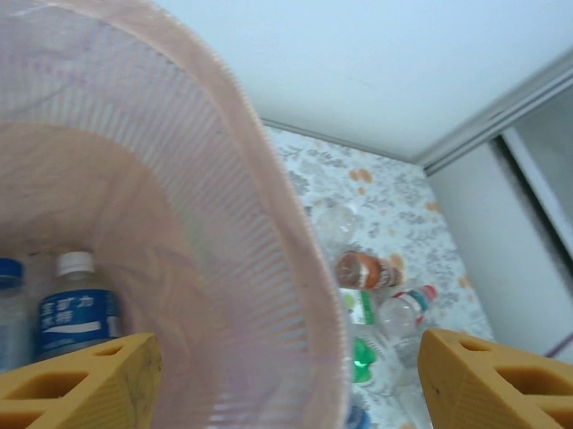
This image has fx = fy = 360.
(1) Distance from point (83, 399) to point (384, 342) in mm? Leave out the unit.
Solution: 598
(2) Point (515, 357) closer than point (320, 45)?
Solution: Yes
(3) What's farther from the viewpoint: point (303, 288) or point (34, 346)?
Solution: point (34, 346)
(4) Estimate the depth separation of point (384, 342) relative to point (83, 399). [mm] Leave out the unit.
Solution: 534
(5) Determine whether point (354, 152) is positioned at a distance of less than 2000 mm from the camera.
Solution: Yes
